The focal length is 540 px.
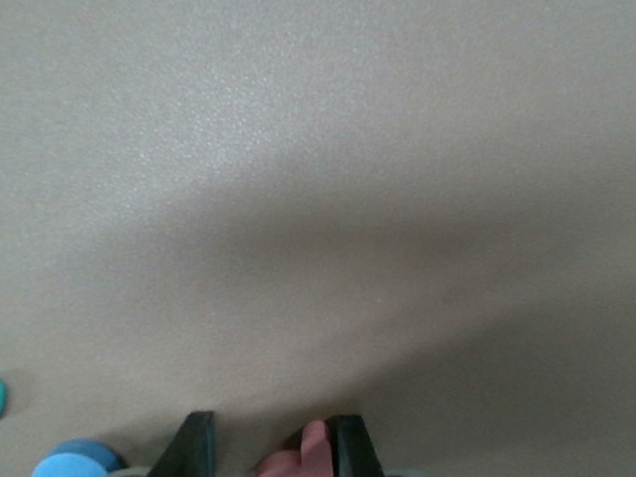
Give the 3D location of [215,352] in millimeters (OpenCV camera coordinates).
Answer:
(-29, 32, 151)

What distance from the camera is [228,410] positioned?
6.00 inches

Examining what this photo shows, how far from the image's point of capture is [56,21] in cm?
13.9

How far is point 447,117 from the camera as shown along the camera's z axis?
144 mm

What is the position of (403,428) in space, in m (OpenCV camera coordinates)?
(0.024, 0.054, 0.154)

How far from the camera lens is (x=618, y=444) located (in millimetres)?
156

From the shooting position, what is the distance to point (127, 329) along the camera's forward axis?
149 mm

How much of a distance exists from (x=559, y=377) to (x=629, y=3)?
102 millimetres

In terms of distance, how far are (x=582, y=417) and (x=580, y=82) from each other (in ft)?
0.306

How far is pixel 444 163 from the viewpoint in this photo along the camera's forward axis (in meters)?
0.146

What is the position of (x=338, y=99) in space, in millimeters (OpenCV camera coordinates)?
(5, -37, 143)

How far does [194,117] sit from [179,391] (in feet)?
0.249

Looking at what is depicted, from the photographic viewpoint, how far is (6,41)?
0.459 ft

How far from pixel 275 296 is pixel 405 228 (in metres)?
0.040

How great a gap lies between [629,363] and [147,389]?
0.447 feet

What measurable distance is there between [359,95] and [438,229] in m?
0.042

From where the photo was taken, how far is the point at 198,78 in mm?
142

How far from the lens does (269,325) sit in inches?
5.90
